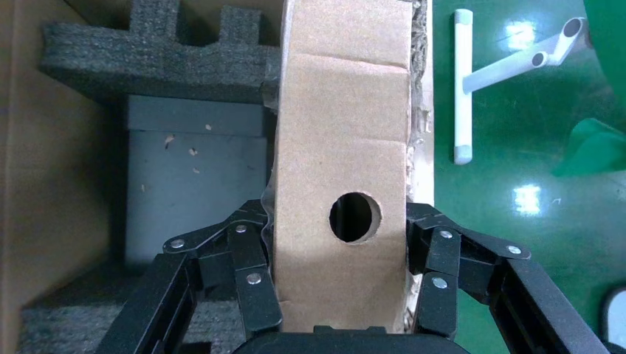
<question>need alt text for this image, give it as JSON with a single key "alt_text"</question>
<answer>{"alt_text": "Black gripper fingers on either side of a piece of cardboard with a round hole, next to an open carton with dark foam inside"}</answer>
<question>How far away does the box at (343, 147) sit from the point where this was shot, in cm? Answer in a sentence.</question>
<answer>I'd say 12.3cm.</answer>
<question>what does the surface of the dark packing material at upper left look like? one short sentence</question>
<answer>It has a grainy, speckled foam texture.</answer>
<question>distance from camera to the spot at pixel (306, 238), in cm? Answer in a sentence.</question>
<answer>I'd say 12.0cm.</answer>
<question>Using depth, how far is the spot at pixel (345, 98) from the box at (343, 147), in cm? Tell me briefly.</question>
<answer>Straight line: 1.9cm.</answer>
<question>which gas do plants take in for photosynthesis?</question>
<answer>Carbon dioxide</answer>
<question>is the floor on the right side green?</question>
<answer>Yes, it's green</answer>
